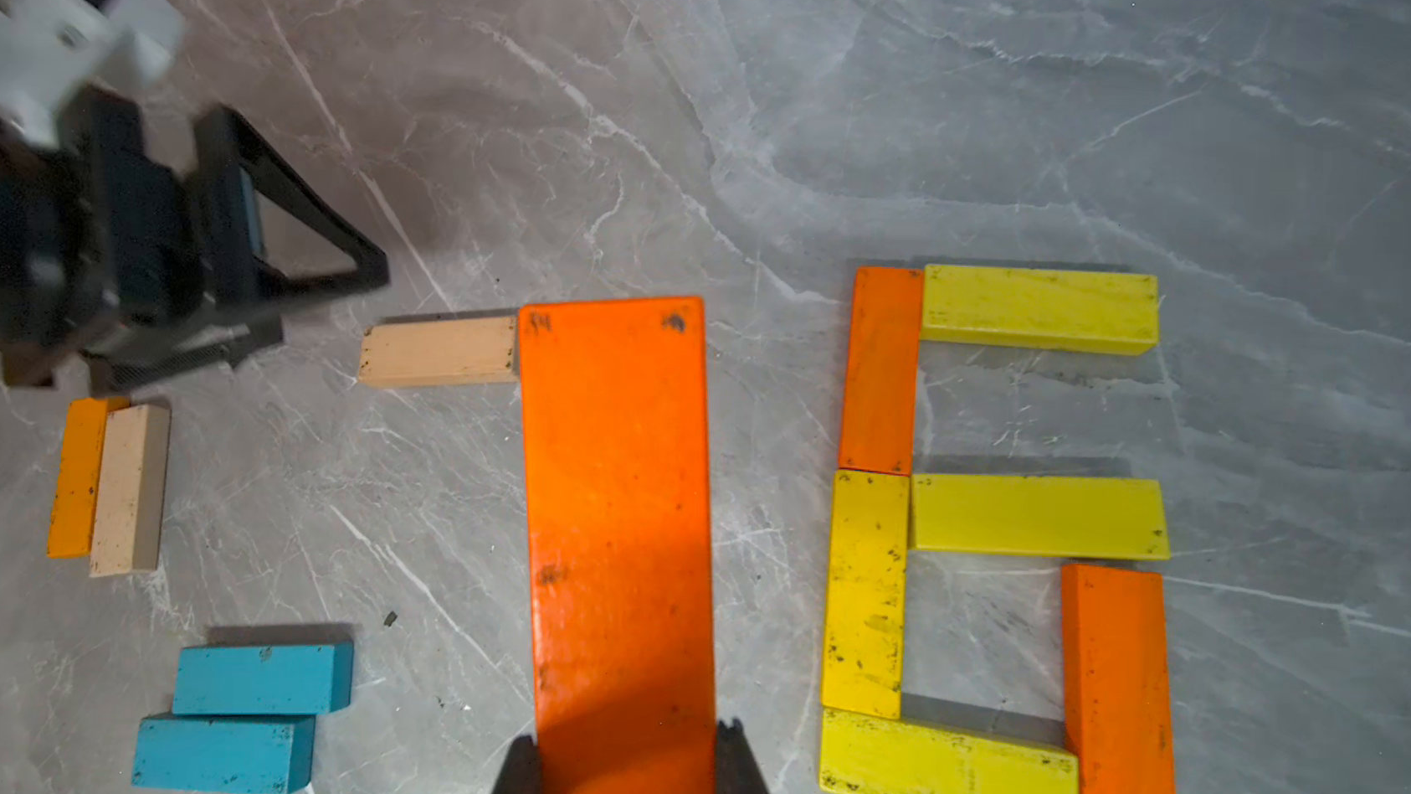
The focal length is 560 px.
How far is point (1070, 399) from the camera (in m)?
0.245
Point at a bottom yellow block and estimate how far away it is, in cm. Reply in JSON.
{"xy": [997, 782], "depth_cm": 20.9}
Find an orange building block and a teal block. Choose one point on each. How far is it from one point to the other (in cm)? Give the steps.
Orange building block: at (885, 328), depth ~ 25.3 cm
Teal block: at (193, 755), depth ~ 27.3 cm
Gap across the image ~ 37.7 cm
Depth gap = 27.3 - 25.3 = 2.0 cm
Total distance = sqrt(gap across the image**2 + depth gap**2) = sqrt(37.7**2 + 2.0**2) = 37.8 cm
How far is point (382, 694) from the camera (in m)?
0.277
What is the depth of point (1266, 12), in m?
0.265
